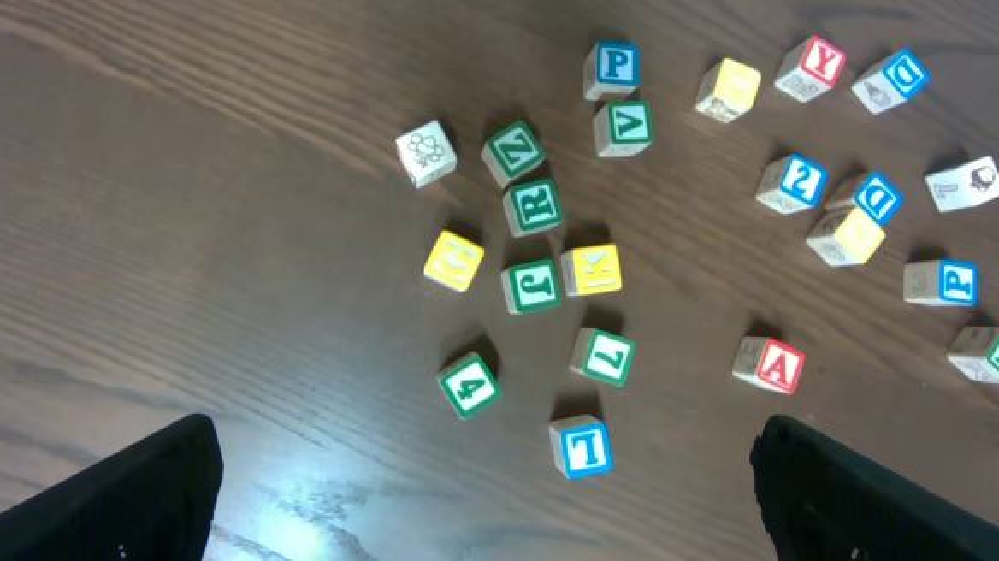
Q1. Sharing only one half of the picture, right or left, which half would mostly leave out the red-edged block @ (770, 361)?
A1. left

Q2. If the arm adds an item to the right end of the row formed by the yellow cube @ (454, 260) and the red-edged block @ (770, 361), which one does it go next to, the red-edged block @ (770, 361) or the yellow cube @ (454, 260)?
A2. the red-edged block

